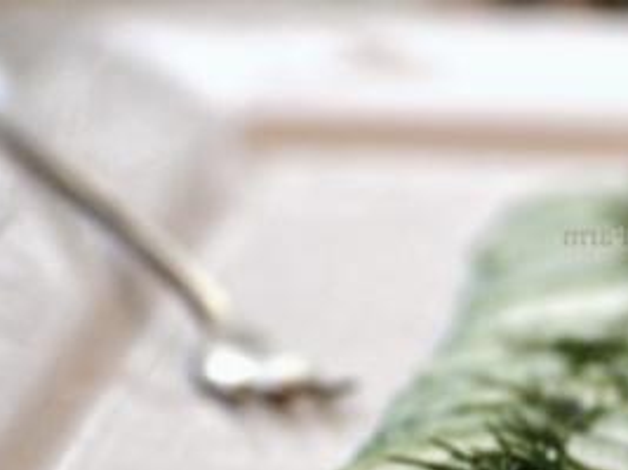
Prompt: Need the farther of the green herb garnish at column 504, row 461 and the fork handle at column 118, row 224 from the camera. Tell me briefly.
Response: The fork handle, I'd say.

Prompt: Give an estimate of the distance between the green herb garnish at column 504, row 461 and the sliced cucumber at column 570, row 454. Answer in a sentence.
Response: That's roughly 1.1 cm.

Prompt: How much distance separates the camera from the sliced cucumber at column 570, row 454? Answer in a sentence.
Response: I'd estimate 46.7 cm.

